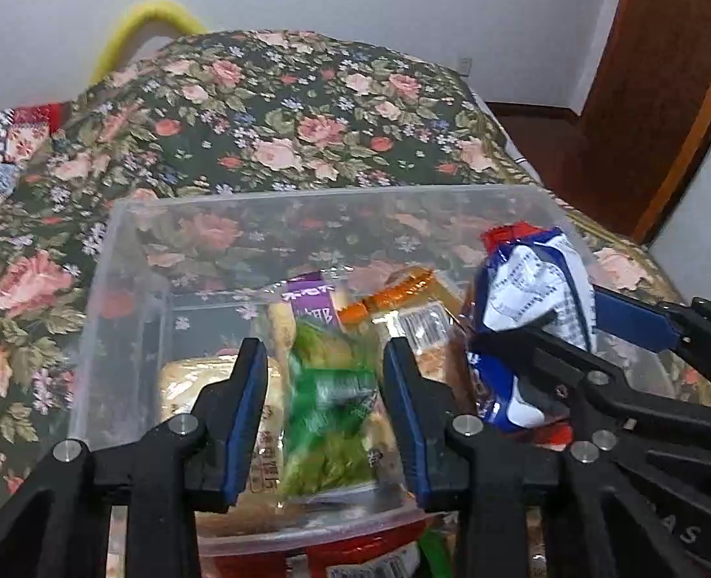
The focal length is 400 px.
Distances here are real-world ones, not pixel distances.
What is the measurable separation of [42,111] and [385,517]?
0.928 metres

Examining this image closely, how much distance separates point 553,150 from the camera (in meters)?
1.764

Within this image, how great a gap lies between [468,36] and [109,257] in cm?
177.0

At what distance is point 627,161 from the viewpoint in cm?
160.1

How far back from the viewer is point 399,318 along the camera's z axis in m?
0.192

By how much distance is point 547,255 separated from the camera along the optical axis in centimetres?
14.3

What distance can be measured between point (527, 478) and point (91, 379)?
5.35 inches

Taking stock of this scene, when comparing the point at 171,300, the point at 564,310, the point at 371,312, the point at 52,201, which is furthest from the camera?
the point at 52,201

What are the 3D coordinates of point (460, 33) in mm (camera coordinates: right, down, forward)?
(472, -1069, 1405)

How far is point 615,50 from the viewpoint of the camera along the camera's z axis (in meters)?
1.442

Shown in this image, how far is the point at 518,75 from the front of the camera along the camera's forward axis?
1666 mm

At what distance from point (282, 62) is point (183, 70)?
0.153 meters

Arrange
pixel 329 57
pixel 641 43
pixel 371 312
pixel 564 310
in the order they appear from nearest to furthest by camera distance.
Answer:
1. pixel 564 310
2. pixel 371 312
3. pixel 329 57
4. pixel 641 43

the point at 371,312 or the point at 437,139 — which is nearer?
the point at 371,312

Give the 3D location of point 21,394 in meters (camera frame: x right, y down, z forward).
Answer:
(-0.187, 0.067, 0.162)

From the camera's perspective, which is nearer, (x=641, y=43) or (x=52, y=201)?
(x=52, y=201)

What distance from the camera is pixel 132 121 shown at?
36.3cm

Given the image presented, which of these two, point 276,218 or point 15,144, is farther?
point 15,144

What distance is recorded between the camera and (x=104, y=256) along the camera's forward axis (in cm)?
14.8

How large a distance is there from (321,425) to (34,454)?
0.161 meters

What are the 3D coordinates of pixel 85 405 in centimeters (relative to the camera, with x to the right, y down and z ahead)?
(-9.0, 4.3, 10.9)

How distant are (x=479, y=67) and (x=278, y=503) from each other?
1.909m

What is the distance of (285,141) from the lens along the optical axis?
17.42 inches
